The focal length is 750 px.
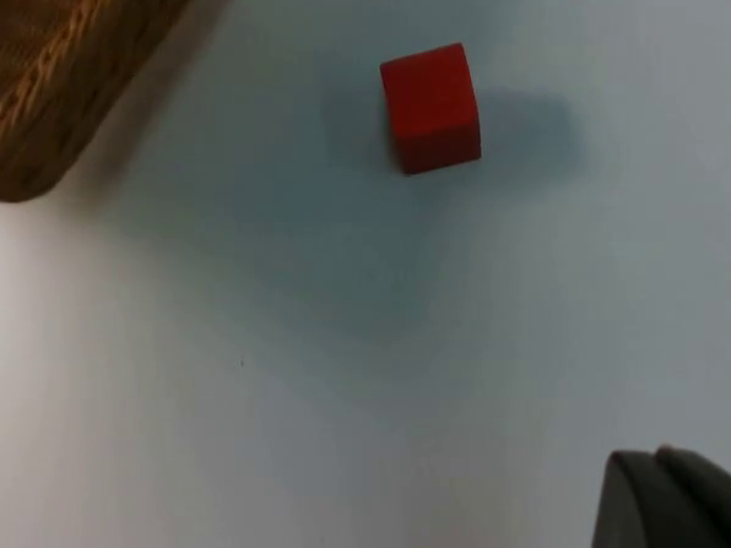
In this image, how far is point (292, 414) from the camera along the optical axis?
0.43 meters

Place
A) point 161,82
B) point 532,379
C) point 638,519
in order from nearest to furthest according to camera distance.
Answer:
point 638,519
point 532,379
point 161,82

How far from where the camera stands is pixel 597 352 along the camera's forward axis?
413 mm

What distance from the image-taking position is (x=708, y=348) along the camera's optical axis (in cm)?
40.4

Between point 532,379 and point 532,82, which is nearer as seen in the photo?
point 532,379

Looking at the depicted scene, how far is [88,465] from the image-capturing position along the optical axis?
0.45 m

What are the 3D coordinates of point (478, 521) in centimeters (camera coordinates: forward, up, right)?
(39.7, -13.3, 6.1)

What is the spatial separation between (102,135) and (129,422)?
0.20 m

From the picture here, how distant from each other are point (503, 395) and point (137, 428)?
0.711 feet

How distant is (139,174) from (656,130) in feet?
1.06

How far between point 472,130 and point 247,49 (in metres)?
0.18

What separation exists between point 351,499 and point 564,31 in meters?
0.31

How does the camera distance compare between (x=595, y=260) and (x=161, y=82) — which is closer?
(x=595, y=260)

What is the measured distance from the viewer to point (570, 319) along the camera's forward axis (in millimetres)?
421

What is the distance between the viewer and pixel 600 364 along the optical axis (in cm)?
41.1

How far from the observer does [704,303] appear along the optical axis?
16.19 inches

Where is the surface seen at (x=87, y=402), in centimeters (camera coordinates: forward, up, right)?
(45.7, -7.9, -16.9)

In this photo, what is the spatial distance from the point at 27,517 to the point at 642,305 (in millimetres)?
376

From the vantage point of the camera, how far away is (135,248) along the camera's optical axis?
48.3 cm

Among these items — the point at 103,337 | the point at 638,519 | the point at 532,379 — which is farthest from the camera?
the point at 103,337

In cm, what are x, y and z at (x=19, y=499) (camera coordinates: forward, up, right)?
(44.6, -13.5, -20.6)

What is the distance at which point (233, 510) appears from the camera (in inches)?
16.61

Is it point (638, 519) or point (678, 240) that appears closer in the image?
point (638, 519)
